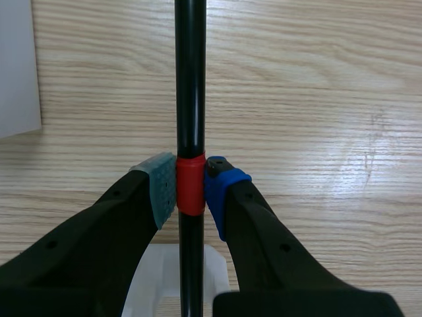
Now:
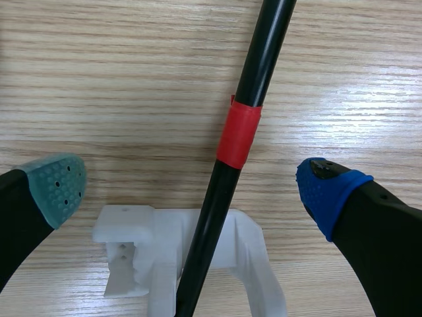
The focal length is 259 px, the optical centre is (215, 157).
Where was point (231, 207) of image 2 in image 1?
[202, 243]
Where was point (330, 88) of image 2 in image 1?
[271, 151]
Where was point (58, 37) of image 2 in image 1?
[80, 121]
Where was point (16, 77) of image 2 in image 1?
[49, 147]
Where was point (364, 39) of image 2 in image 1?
[291, 118]
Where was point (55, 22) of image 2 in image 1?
[79, 112]
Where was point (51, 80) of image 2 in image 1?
[72, 149]
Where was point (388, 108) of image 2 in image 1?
[318, 165]
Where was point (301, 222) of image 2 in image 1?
hidden
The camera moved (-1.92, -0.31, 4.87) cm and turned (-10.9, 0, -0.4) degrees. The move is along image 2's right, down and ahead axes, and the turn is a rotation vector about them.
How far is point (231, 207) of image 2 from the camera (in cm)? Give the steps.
In image 1: (202, 243)
Lens distortion: small
With the camera's turn undone = (202, 243) rotated by (10.9, 0, 0.4) degrees = (202, 191)
Disparity in x = 202 − 231 = -29 px
Pixels from centre = 202 − 215 = -13 px
Depth = (focal length × move right − pixels from centre × move ahead) ÷ disparity = (259 × (-1.92) − (-13) × 4.87) ÷ (-29) = (-497.28 − (-63.31)) ÷ (-29) = -433.97 ÷ (-29) = 15.0 cm
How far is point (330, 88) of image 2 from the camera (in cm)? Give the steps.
In image 1: (271, 151)
Lens distortion: small
With the camera's turn undone = (271, 151) rotated by (10.9, 0, 0.4) degrees = (272, 101)
Disparity in x = 272 − 330 = -58 px
Pixels from centre = 272 − 215 = 57 px
Depth = (focal length × move right − pixels from centre × move ahead) ÷ disparity = (259 × (-1.92) − 57 × 4.87) ÷ (-58) = (-497.28 − 277.59) ÷ (-58) = -774.87 ÷ (-58) = 13.4 cm
